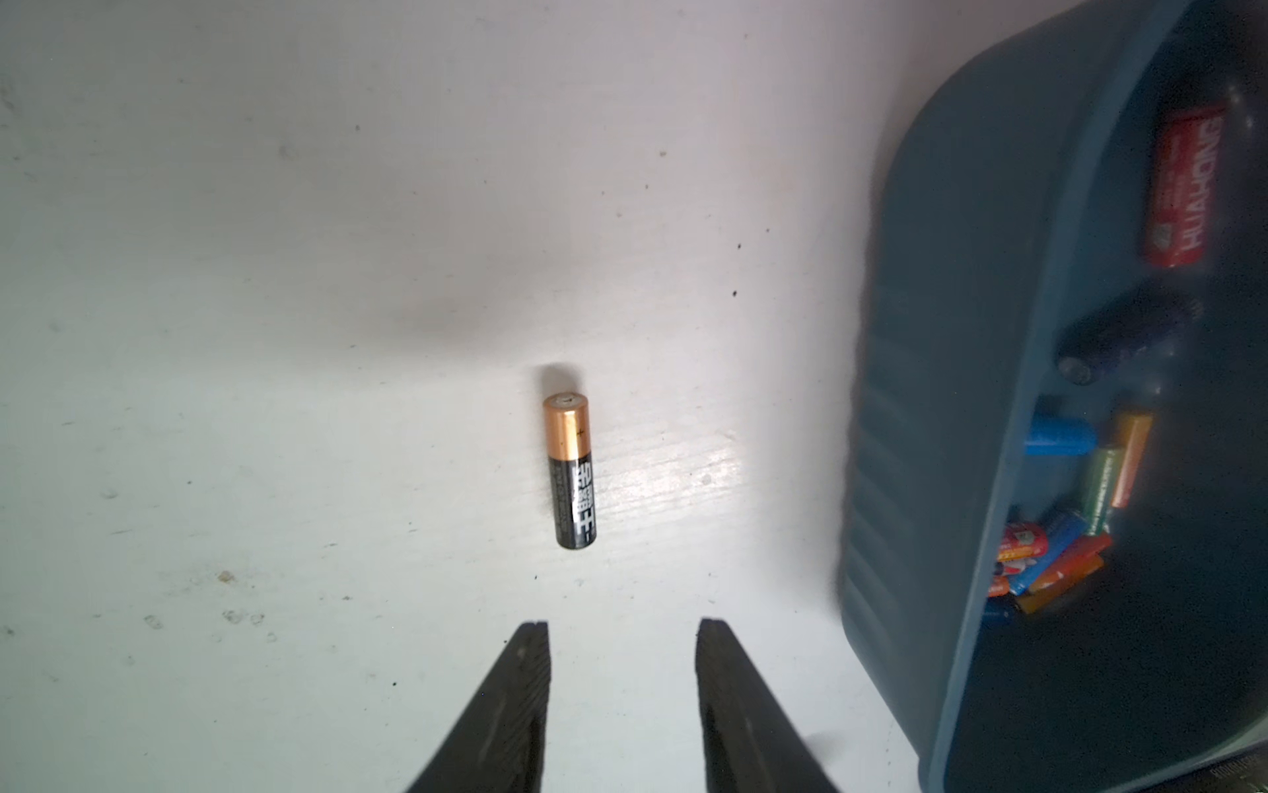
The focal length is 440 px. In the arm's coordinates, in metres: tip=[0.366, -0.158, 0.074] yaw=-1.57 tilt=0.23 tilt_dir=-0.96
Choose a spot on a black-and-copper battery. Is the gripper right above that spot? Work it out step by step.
Black-and-copper battery: pixel (571, 474)
Where the gripper would land: (599, 502)
Gap right in the image ≈ -0.009 m
Gap up in the image ≈ 0.012 m
Image right, in the arm's axes = (cos(yaw), sin(yaw)) = (cos(-1.57), sin(-1.57)) = (0.001, -1.000)
Image up, in the arm's axes = (-sin(yaw), cos(yaw)) = (1.000, 0.001)
Move = gap right × image right + gap up × image up = -0.009 × (0.001, -1.000) + 0.012 × (1.000, 0.001) = (0.012, 0.009) m
New position = tip + move = (0.366, -0.158) + (0.012, 0.009) = (0.378, -0.149) m
Length of the move = √(0.012² + 0.009²) = 0.015 m
Lined up (within 0.02 m)? 0.015 < 0.02, so yes
